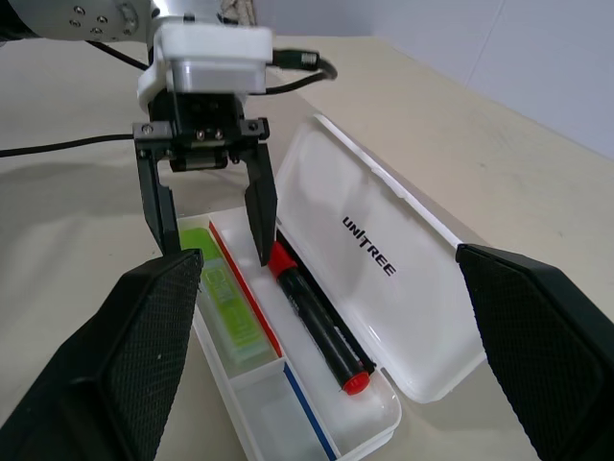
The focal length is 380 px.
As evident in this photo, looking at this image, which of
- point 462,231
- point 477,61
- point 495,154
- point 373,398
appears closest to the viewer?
point 373,398

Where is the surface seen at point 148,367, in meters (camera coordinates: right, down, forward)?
(-0.028, 0.025, 0.067)

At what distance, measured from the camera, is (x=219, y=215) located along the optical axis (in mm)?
305

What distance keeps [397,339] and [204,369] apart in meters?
0.118

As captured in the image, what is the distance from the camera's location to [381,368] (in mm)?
228

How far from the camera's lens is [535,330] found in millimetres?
69

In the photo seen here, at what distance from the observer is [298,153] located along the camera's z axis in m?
0.288

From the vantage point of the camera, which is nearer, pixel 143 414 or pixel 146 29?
pixel 143 414

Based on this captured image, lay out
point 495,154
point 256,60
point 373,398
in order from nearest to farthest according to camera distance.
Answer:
point 256,60, point 373,398, point 495,154

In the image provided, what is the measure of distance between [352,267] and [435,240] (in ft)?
0.213

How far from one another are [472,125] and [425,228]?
43.8 cm

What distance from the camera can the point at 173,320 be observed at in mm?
81

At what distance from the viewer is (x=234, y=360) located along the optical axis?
8.46 inches

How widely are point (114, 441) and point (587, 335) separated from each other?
3.06 inches

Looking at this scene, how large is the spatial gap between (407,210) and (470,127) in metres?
0.419

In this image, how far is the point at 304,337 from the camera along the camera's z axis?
9.69 inches

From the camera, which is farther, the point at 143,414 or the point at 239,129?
the point at 239,129

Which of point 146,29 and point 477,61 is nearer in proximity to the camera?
point 146,29

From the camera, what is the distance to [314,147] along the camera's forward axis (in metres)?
0.275

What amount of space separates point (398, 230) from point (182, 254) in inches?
6.25

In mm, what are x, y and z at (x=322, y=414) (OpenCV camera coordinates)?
(11, 103, 208)

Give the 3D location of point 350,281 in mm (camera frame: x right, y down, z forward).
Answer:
(33, 35, 256)

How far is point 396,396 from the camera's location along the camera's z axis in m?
0.216
